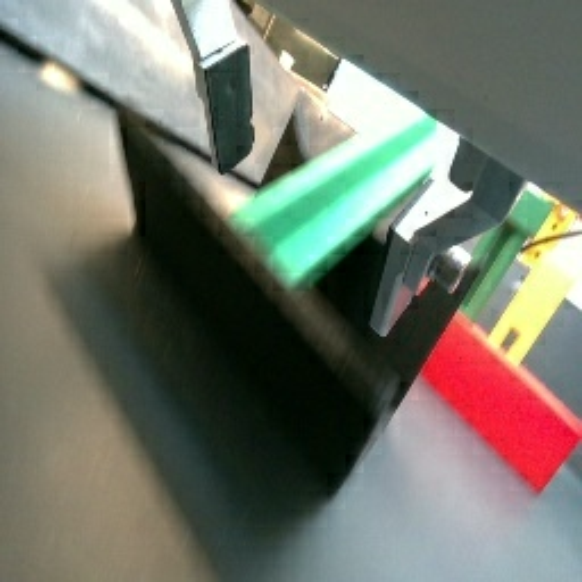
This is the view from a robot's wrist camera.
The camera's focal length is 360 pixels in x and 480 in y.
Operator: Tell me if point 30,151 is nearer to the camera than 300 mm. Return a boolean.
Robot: true
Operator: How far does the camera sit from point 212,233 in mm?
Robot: 106 mm
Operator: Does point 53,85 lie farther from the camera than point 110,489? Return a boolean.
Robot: true
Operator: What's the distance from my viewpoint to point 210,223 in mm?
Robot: 105 mm
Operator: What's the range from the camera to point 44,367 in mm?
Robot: 79 mm
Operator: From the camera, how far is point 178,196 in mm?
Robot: 114 mm
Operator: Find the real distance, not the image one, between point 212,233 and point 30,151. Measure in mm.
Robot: 102 mm
